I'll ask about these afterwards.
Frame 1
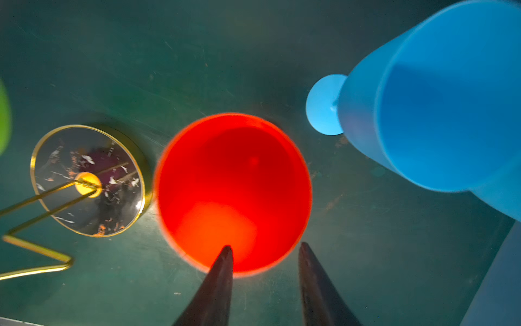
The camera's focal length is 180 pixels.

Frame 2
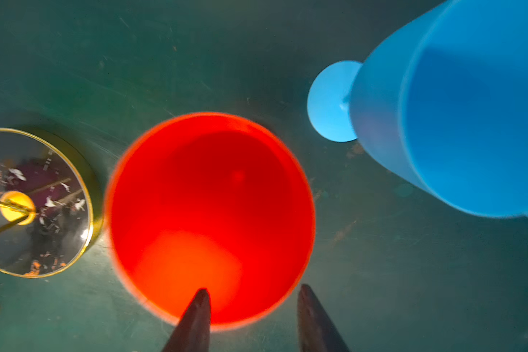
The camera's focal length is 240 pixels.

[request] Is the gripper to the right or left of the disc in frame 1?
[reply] Right.
